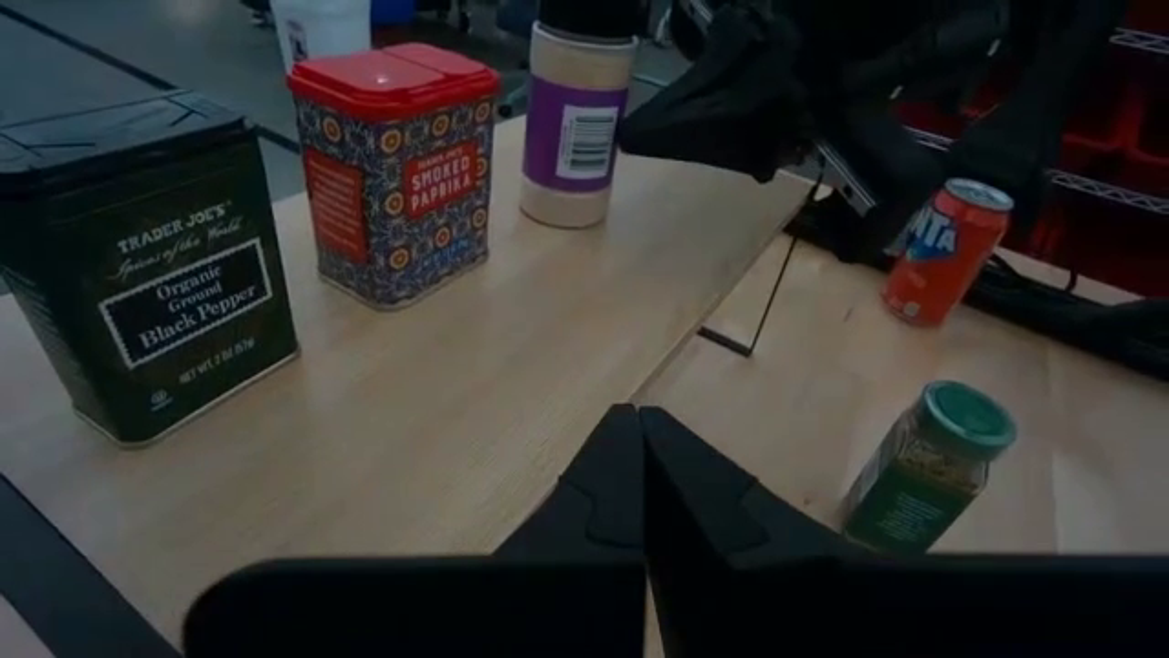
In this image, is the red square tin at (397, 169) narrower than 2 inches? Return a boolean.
False
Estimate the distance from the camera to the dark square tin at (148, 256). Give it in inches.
It's 5.6 inches away.
